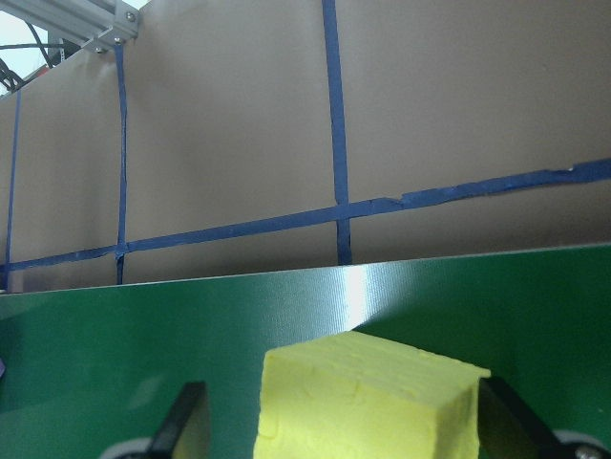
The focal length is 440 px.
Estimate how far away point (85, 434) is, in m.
0.31
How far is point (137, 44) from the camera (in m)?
0.45
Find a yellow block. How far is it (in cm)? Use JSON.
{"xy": [350, 394], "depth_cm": 13.5}
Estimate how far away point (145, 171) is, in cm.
41.9
